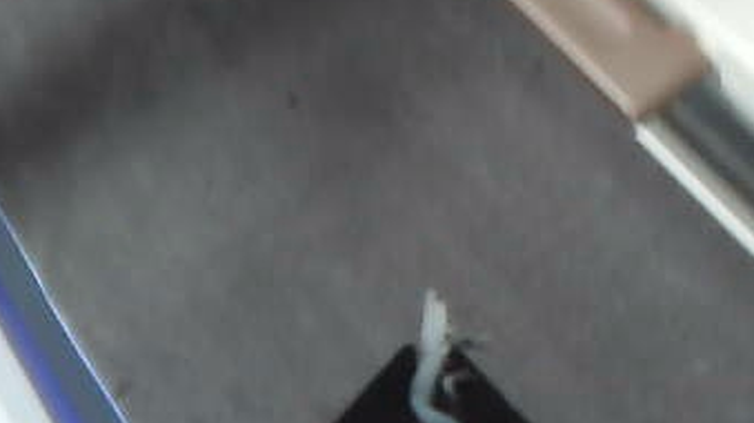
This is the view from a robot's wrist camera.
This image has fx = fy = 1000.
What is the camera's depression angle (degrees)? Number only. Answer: 70
